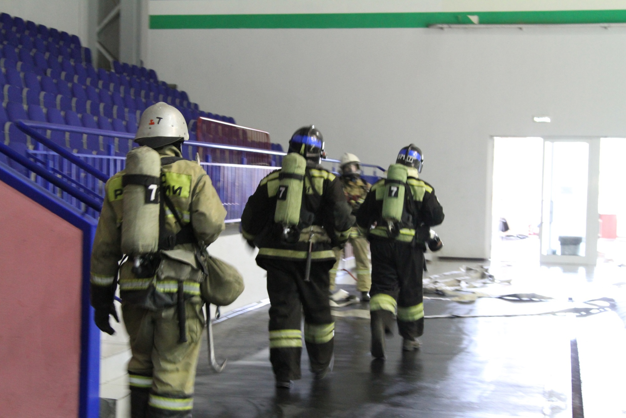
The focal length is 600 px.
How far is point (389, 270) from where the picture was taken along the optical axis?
193 inches

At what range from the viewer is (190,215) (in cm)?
277

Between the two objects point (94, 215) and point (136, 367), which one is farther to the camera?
point (94, 215)

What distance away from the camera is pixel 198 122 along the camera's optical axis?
31.2 feet

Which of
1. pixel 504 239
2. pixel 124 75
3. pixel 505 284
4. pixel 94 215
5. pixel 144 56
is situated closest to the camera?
pixel 94 215

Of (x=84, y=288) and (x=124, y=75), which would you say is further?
(x=124, y=75)

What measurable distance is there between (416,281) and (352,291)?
3284mm

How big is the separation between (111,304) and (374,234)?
8.68 feet

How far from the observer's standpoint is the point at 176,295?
8.84ft

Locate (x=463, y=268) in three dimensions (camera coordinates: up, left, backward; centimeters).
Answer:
(-106, -271, -1083)

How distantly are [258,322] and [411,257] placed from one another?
78.2 inches

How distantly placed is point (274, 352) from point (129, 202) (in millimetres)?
1800

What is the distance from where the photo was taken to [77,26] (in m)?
13.3

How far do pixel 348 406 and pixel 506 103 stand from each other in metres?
10.0

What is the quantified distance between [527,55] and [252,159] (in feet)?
21.1

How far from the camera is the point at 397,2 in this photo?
503 inches

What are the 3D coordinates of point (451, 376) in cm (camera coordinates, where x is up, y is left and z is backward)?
(-121, -100, -436)

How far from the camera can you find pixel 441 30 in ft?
41.4

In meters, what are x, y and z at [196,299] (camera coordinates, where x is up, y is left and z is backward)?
(-0.42, 0.54, -2.77)

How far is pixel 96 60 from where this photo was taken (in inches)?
547

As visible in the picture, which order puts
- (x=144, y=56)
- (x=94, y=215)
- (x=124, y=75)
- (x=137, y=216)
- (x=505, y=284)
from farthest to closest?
(x=144, y=56), (x=124, y=75), (x=505, y=284), (x=94, y=215), (x=137, y=216)

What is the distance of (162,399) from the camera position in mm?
2637

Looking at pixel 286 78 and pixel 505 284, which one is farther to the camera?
pixel 286 78
